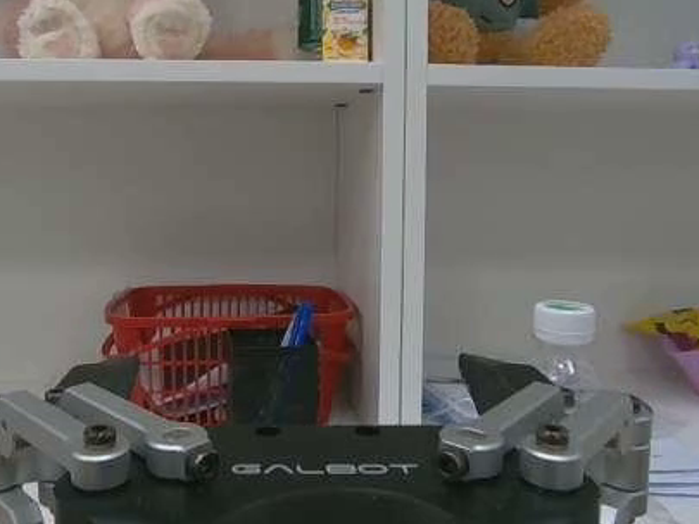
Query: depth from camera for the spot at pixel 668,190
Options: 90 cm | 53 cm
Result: 90 cm
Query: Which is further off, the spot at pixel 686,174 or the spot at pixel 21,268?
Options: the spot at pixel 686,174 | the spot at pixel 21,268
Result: the spot at pixel 686,174
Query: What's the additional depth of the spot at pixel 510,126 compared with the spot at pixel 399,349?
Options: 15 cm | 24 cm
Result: 24 cm
